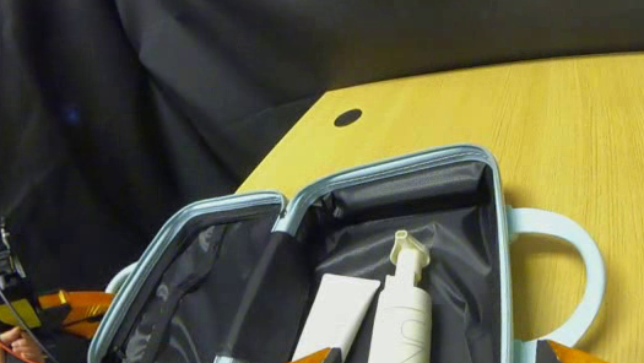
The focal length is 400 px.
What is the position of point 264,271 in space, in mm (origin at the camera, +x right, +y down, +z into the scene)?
(-61, 100, 386)

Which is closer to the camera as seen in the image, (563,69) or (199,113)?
(563,69)

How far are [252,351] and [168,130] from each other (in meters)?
0.889

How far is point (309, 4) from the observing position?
2.366 feet

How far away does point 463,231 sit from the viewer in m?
0.370

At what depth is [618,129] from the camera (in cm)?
39.1

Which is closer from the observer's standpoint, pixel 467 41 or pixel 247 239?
pixel 247 239

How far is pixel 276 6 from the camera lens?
29.81 inches

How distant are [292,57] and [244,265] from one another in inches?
22.44

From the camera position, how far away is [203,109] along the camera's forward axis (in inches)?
41.45

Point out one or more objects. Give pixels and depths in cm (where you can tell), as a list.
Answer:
- pale blue suitcase (493, 310)
- white pump bottle (399, 346): 27.9 cm
- white tube (336, 317): 37.2 cm

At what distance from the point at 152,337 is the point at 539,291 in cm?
43.1

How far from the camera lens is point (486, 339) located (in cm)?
25.5

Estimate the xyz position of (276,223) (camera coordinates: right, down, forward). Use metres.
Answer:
(-0.053, 0.054, 0.452)

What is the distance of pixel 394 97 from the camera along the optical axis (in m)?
0.742

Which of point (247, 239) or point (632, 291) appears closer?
point (632, 291)

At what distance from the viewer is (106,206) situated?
95.3 cm

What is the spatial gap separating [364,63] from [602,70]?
456mm
